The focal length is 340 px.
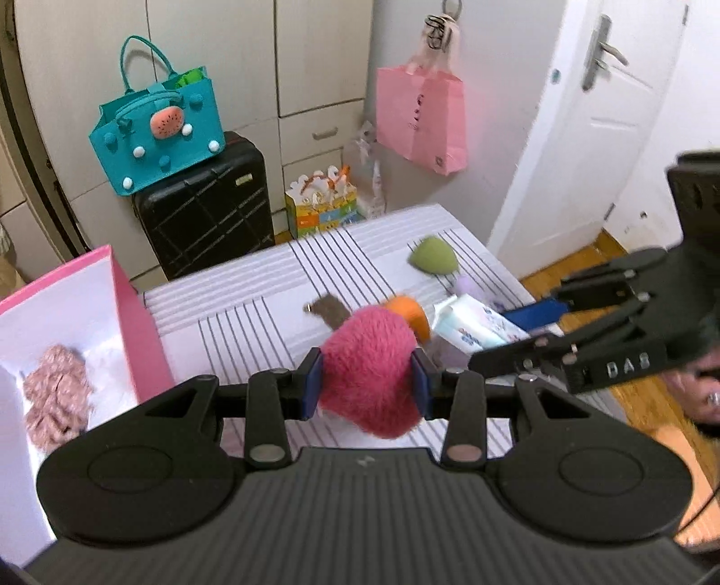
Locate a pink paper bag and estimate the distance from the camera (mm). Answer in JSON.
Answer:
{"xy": [423, 119], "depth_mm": 813}

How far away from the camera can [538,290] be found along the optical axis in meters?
1.232

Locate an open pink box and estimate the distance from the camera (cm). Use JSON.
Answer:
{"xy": [135, 333], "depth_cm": 20.0}

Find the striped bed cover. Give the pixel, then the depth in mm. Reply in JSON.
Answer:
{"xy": [252, 315], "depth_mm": 312}

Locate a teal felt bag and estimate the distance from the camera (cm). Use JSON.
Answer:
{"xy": [158, 131], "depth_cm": 54.2}

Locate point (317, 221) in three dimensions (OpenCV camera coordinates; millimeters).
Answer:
(-159, -200, 1162)

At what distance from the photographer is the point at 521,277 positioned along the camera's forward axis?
1237 millimetres

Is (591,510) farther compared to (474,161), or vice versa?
(474,161)

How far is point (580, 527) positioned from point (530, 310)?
200 millimetres

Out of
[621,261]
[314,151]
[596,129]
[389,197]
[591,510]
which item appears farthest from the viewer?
[389,197]

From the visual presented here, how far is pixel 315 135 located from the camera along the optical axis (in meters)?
1.072

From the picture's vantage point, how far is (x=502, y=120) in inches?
26.81

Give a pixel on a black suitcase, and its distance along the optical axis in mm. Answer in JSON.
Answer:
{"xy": [205, 207], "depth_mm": 736}

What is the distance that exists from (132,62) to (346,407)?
88.5 cm

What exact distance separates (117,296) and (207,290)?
13.9cm

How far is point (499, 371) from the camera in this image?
164mm

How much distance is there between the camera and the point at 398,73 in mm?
802

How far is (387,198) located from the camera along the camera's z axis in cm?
123.4

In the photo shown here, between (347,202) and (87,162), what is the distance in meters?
0.872

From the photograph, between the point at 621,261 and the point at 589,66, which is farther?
the point at 589,66

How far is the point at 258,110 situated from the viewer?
2.860 feet

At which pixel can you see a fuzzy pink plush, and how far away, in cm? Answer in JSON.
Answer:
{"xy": [369, 369], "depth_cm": 13.7}

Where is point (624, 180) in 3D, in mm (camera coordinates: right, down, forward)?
(1169, -438, 1115)
